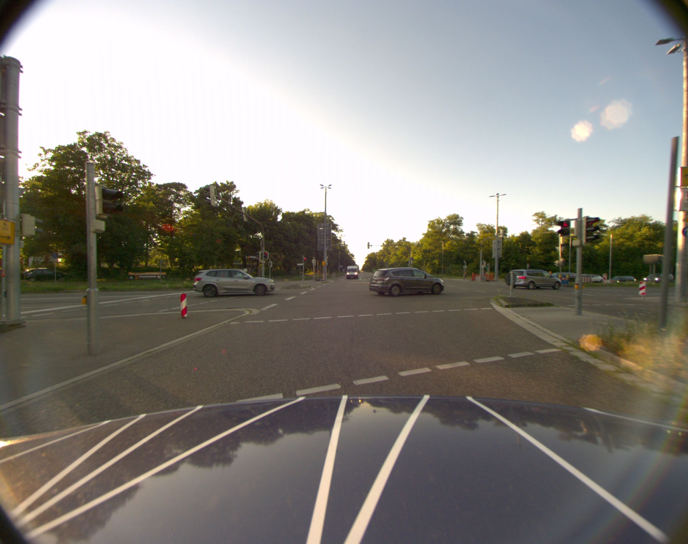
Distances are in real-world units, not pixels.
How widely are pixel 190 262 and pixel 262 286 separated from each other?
77.0 feet

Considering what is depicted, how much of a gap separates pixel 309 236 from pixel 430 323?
55.3 m

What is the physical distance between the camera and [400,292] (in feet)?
44.5

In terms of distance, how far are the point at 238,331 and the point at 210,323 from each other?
185cm

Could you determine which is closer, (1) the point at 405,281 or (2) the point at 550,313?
(2) the point at 550,313

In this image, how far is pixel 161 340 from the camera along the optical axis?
595cm

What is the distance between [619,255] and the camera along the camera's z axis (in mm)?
60237

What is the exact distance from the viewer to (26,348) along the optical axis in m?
5.28

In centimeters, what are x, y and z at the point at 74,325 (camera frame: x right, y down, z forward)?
(-862, 160, 770)

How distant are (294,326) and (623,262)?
83893mm

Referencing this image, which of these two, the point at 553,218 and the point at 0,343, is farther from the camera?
the point at 553,218

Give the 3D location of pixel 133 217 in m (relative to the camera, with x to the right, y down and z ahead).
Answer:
(-27.88, -7.43, 31.78)

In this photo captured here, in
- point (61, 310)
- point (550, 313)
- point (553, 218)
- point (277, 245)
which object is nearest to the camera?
point (550, 313)

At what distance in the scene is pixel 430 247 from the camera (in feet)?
252

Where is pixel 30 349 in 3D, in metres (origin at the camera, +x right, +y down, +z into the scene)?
(-6.84, 1.61, 5.24)

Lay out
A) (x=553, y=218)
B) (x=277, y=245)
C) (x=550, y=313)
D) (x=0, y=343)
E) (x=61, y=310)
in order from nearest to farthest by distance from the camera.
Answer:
1. (x=0, y=343)
2. (x=550, y=313)
3. (x=61, y=310)
4. (x=277, y=245)
5. (x=553, y=218)

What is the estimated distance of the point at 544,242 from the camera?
61.8m

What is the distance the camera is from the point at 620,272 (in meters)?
57.0

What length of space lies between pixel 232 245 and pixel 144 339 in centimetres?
3821

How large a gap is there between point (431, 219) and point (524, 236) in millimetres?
25677

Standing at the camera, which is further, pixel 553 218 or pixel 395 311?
pixel 553 218

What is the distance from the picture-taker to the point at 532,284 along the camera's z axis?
2036cm

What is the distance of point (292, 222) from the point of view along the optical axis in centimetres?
5448
